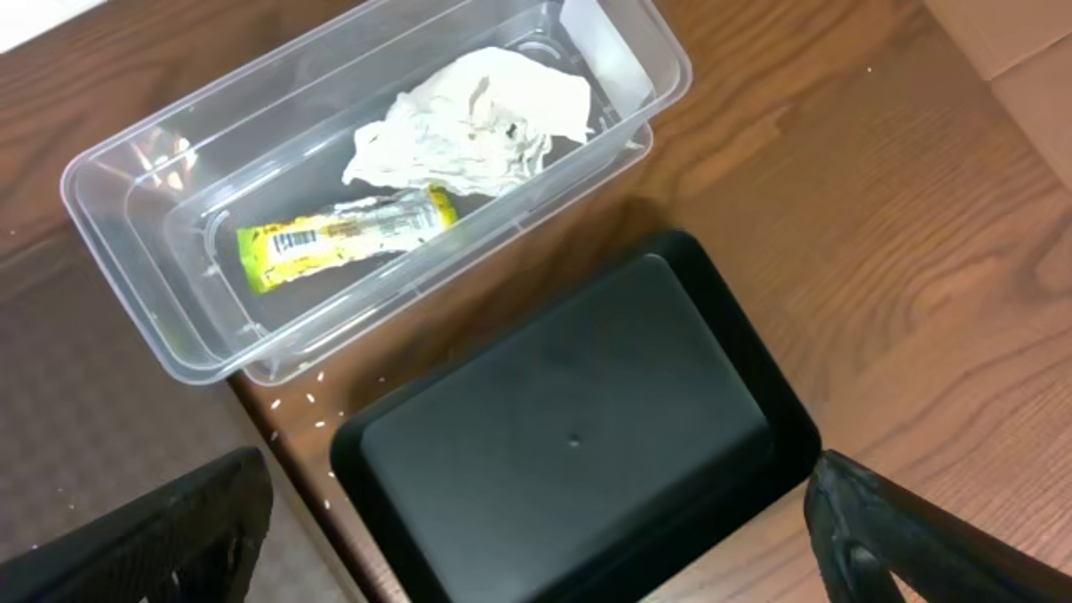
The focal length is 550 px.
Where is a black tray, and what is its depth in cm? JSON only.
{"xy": [556, 468], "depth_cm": 36.9}
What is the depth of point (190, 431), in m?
0.35
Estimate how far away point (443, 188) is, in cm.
37.1
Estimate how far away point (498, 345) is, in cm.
37.5
